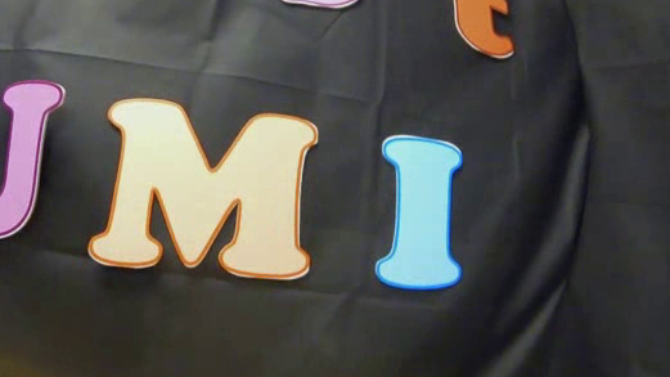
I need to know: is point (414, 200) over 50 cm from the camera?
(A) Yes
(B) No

(A)

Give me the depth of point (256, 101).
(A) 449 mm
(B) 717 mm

(B)

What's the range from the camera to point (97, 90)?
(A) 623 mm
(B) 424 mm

(A)

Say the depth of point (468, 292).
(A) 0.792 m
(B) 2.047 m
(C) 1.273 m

(A)

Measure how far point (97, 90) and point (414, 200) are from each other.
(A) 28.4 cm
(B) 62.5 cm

(B)

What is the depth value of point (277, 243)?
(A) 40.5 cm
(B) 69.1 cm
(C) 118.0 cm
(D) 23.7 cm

(B)

